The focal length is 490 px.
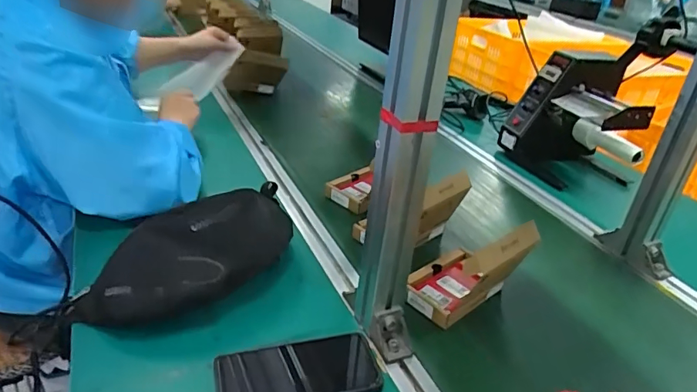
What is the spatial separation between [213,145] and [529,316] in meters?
0.628

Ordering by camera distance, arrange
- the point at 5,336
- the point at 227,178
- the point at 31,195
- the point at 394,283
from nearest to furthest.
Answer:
1. the point at 394,283
2. the point at 31,195
3. the point at 5,336
4. the point at 227,178

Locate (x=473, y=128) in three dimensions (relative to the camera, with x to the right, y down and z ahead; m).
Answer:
(0.344, -0.187, 1.364)

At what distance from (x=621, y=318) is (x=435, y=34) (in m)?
0.549

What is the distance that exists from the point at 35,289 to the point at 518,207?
83.4 centimetres

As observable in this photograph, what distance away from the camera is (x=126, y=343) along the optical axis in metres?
0.513

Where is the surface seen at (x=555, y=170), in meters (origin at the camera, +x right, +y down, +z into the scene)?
(0.501, -0.061, 1.192)

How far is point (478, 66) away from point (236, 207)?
79.80 inches

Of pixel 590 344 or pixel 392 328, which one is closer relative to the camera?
pixel 392 328

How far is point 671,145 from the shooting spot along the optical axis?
2.272ft

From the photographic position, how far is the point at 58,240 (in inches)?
26.67

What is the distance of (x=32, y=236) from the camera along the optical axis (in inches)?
26.17

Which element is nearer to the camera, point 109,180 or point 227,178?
point 109,180

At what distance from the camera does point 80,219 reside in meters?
0.668

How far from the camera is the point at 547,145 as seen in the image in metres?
1.132

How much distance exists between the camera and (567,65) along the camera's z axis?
1042 millimetres

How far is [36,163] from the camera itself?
24.78 inches

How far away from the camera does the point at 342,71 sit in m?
1.780

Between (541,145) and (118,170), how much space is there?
2.910ft

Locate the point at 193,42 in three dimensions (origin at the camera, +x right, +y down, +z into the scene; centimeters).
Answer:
(-30.9, -30.7, 98.5)

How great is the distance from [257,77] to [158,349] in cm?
76.6

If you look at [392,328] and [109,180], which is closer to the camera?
[392,328]

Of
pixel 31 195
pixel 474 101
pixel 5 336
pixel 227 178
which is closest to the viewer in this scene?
pixel 31 195
